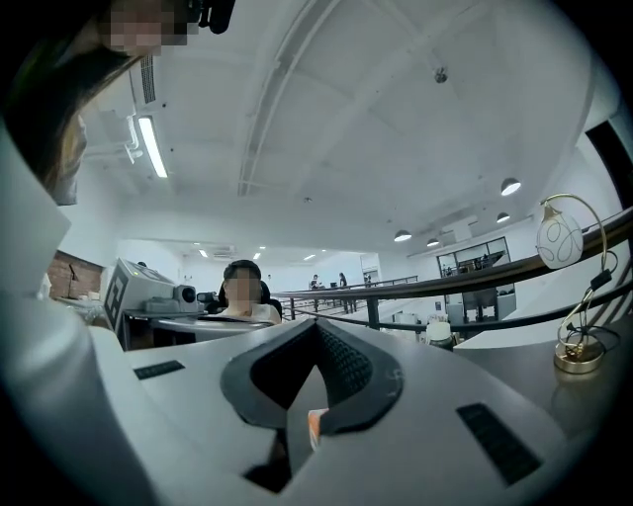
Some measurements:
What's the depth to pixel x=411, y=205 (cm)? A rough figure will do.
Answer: Depth: 405 cm.
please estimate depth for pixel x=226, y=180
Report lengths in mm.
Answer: 2787 mm from the camera.
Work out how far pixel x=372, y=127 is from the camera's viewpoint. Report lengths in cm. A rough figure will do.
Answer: About 210 cm from the camera.
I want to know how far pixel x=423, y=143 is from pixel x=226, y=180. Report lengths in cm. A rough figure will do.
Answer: approx 421 cm
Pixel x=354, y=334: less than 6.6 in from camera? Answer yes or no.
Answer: yes
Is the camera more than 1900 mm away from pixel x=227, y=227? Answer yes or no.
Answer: yes
